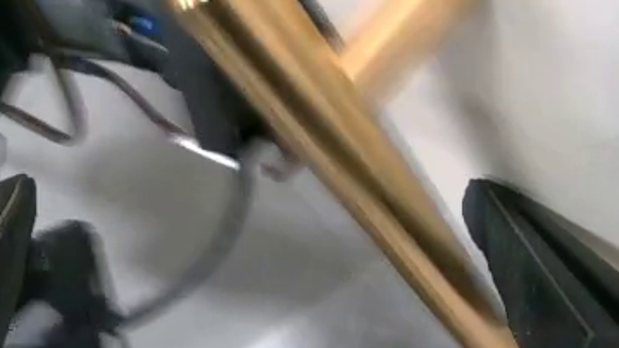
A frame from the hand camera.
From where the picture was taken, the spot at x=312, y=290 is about 918 mm away.
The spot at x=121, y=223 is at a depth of 718 mm.
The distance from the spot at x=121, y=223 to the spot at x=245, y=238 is 173 mm.
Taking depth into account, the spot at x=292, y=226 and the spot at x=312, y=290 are 173 mm apart.
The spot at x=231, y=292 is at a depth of 864 mm.
